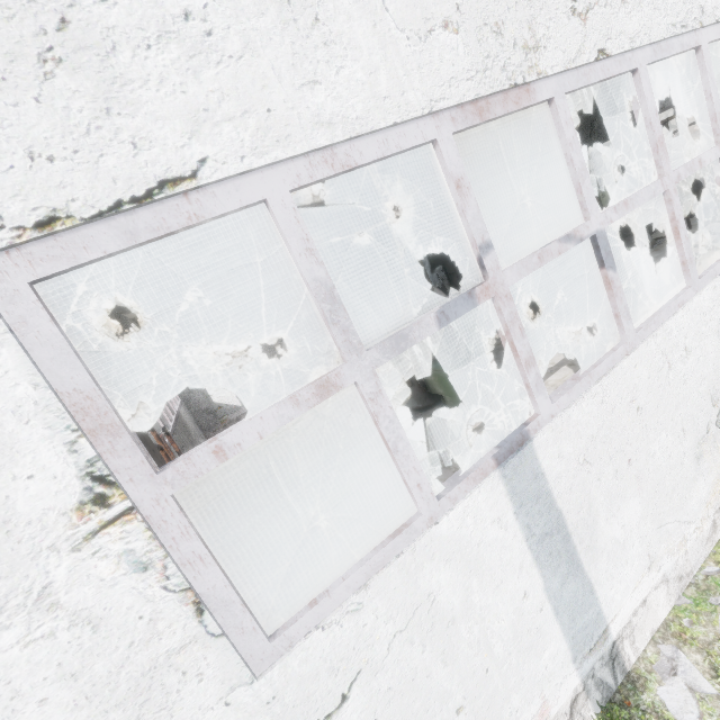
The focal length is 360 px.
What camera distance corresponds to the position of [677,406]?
147 inches

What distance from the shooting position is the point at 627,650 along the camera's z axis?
3.44 metres

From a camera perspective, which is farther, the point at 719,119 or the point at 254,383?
the point at 254,383

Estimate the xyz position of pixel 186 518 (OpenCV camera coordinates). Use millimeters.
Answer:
(-909, 826, 1882)

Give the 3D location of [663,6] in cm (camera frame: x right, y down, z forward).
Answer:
(295, -345, 351)

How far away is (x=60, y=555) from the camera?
1629mm

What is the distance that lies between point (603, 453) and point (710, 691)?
217 cm

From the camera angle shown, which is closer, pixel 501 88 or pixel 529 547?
pixel 501 88

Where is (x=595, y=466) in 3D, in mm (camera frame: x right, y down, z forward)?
(2093, 944, 3197)

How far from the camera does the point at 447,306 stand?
2541mm

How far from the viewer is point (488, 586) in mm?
2699

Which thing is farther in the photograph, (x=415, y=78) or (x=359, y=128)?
(x=415, y=78)

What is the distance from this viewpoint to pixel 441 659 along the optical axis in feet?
8.29

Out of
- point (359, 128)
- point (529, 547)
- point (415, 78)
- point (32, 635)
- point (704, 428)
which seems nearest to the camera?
point (32, 635)

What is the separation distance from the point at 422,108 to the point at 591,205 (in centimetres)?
182

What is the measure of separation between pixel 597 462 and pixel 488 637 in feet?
5.63

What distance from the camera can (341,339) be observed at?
2213 millimetres

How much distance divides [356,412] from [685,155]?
2105 centimetres

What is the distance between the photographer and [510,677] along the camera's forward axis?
281 cm

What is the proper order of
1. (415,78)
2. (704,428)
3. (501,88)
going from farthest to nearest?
1. (704,428)
2. (501,88)
3. (415,78)

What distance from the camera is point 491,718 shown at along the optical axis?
273 cm

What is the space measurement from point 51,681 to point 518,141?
23628mm

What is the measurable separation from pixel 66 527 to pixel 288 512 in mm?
6386
